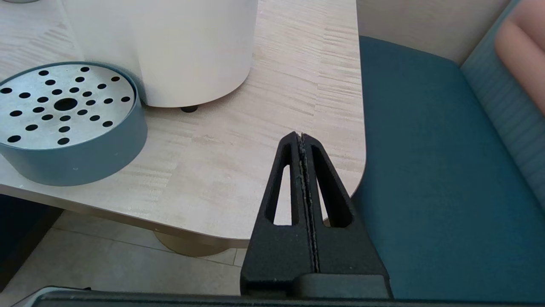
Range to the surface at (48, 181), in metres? 0.215m
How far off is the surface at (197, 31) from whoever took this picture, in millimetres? 245mm
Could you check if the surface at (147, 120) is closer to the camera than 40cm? Yes
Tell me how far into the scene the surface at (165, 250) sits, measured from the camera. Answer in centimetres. 92.4cm
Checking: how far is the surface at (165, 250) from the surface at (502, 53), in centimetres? 129.1cm
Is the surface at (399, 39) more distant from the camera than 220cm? No
